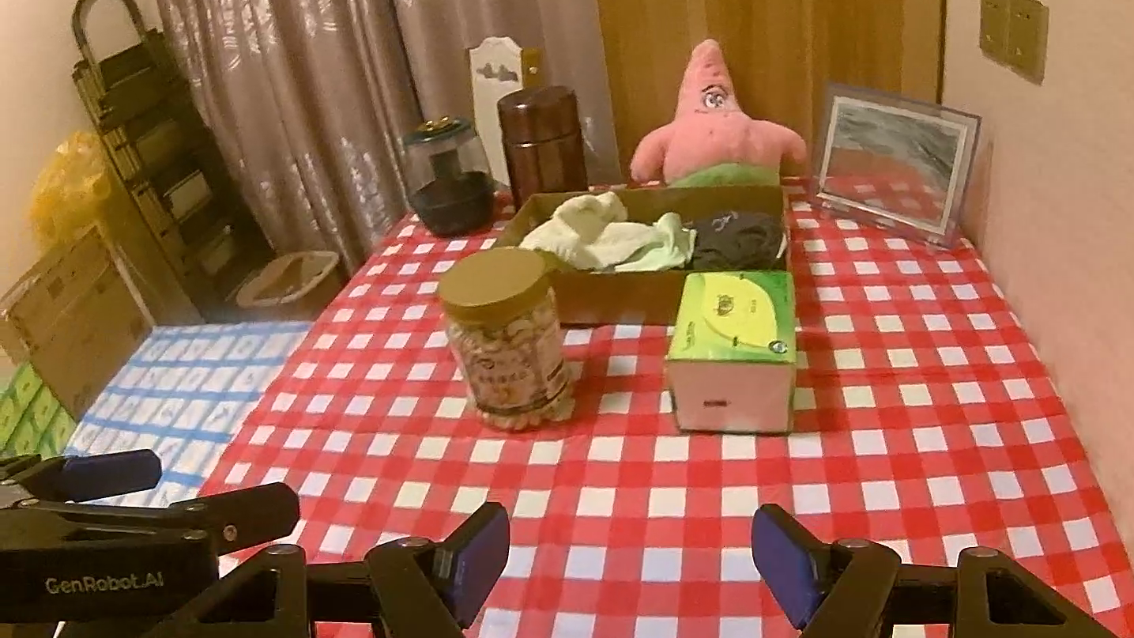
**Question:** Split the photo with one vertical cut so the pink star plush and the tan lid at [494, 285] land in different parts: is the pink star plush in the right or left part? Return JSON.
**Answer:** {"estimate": "right"}

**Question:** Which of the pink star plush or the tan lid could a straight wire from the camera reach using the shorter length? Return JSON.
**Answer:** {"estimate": "the tan lid"}

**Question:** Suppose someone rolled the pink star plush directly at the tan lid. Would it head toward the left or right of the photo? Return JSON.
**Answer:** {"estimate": "left"}

